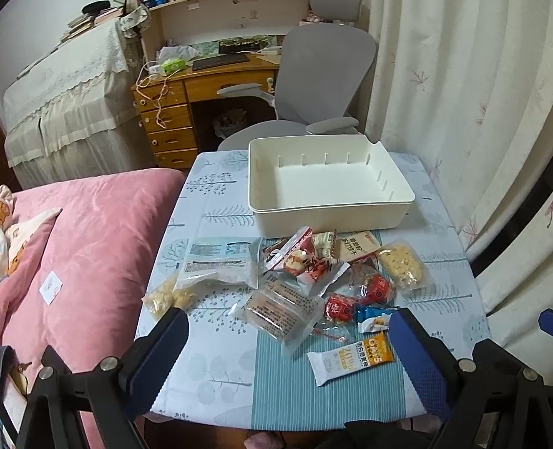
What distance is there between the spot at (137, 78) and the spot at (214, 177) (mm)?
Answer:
About 1248 mm
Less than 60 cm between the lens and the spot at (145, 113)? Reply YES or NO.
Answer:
NO
